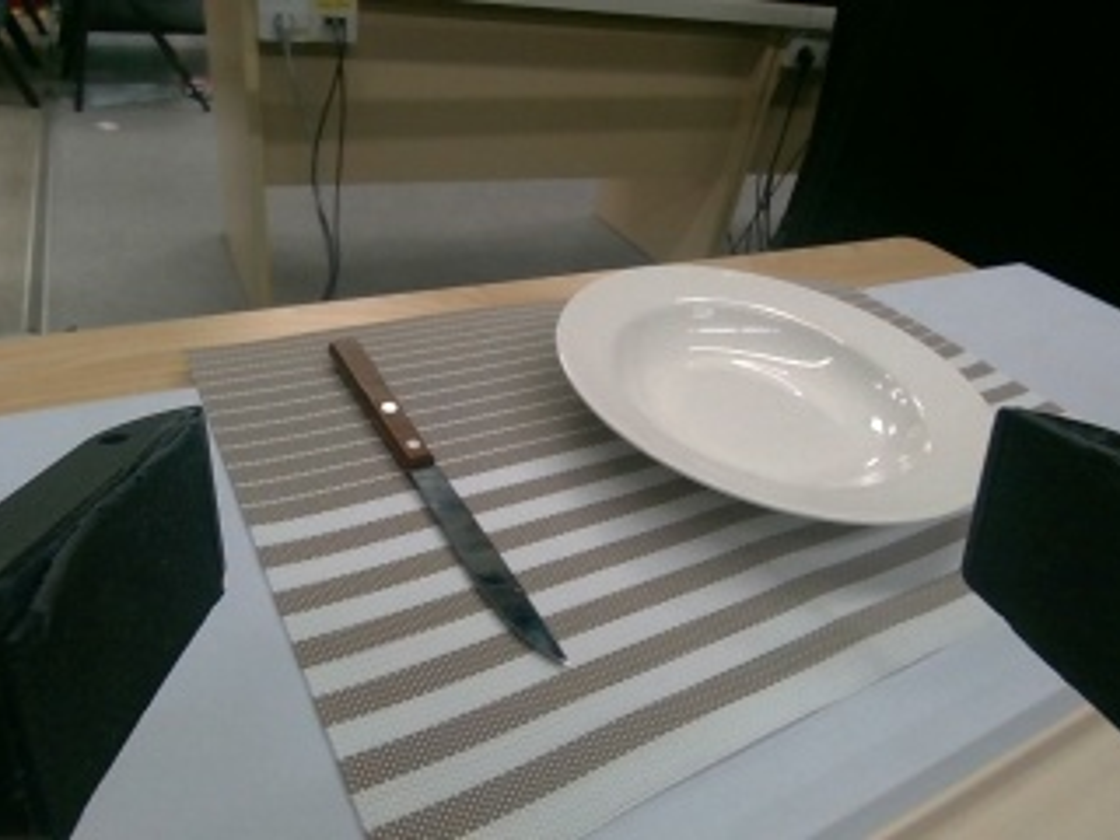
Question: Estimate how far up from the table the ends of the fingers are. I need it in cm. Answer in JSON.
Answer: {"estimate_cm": 15.3}

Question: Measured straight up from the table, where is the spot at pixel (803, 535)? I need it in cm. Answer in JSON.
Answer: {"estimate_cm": 0.0}

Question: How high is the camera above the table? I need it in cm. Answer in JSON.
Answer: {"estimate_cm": 22.0}

